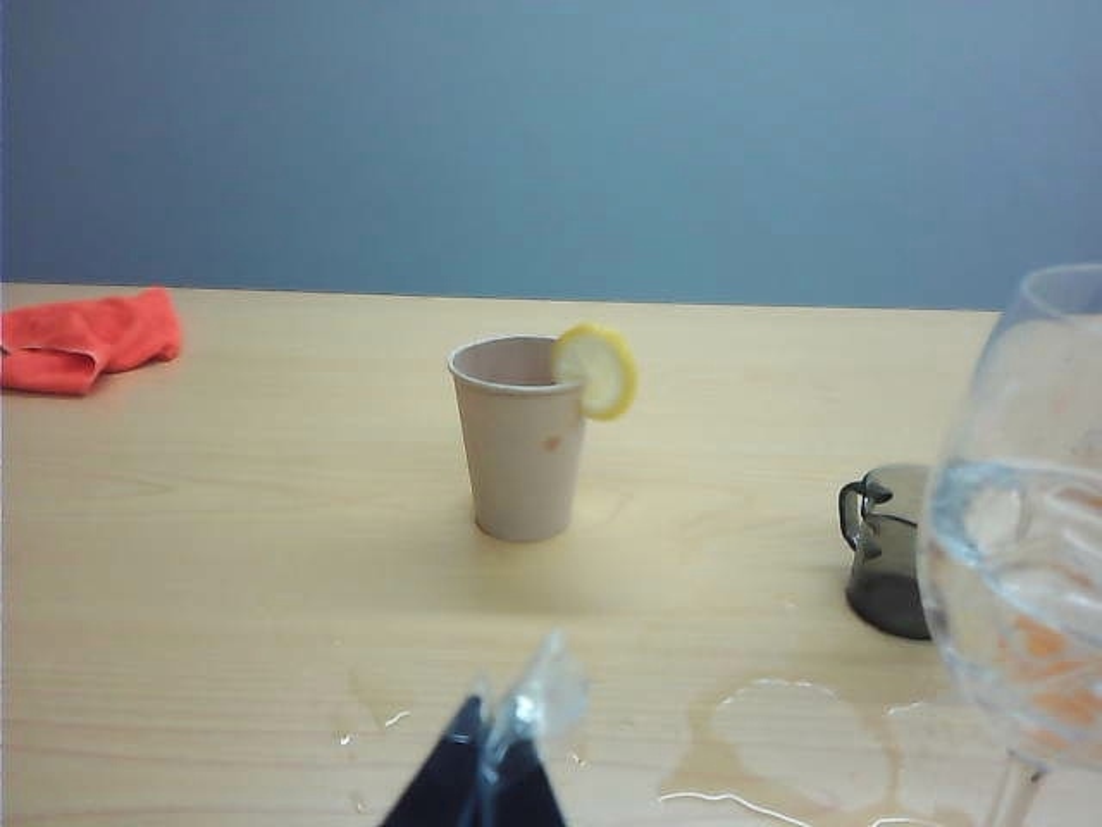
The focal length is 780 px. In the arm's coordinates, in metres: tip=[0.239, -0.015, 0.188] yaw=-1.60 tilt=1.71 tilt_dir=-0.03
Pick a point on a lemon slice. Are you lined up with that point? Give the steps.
Lemon slice: at (598, 371)
Spot straight below the gripper: below the image
Error right in the image ≈ 0.022 m
Error up in the image ≈ 0.273 m
Image right, in the arm's axes = (cos(yaw), sin(yaw)) = (cos(-1.60), sin(-1.60)) = (-0.029, -1.000)
Image up, in the arm's axes = (-sin(yaw), cos(yaw)) = (1.000, -0.029)
Move = error right × image right + error up × image up = 0.022 × (-0.029, -1.000) + 0.273 × (1.000, -0.029) = (0.272, -0.030) m
Target = tip + move = (0.239, -0.015) + (0.272, -0.030) = (0.511, -0.045) m
Length of the move = √(0.272² + (-0.030)²) = 0.274 m
Lined up (within 0.02 m)? 0.274 ≥ 0.02, so no
